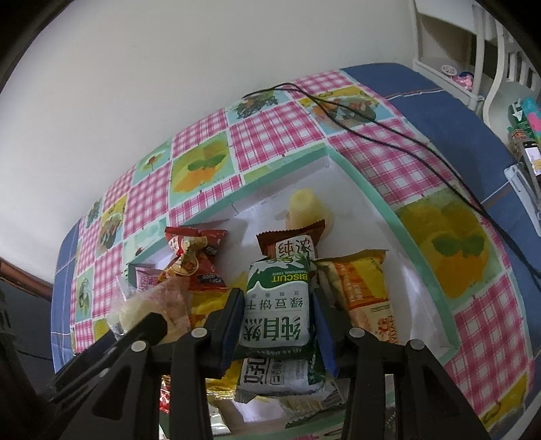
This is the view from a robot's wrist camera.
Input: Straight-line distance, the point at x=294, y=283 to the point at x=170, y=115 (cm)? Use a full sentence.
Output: Measured in 3D, the distance from the point at x=294, y=283 to the point at x=170, y=115 is 42.6cm.
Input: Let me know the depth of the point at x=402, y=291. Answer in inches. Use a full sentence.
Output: In camera coordinates, the point at x=402, y=291 has a depth of 5.9in.
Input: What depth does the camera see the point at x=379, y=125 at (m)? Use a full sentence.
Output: The range from the camera to the point at x=379, y=125 is 0.226m.
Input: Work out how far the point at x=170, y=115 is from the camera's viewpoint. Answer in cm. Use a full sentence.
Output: The estimated depth of the point at x=170, y=115 from the camera is 34.1cm.
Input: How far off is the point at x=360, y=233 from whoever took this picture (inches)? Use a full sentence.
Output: From the viewpoint of this photo, the point at x=360, y=233 is 7.2in away.
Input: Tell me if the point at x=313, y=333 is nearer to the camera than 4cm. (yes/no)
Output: No
